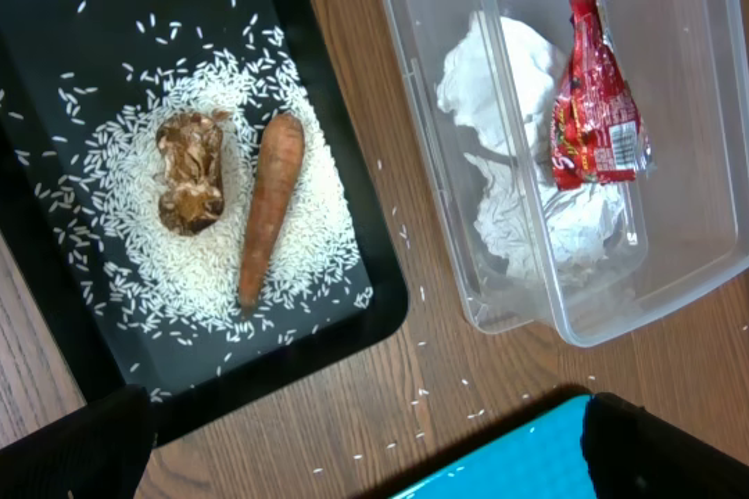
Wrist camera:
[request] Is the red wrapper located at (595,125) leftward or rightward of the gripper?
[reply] right
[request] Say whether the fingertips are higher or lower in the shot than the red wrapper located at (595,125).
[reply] lower
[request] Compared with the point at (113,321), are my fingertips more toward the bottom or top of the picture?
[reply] bottom
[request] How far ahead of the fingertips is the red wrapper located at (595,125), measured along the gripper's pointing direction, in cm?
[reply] about 26.9 centimeters
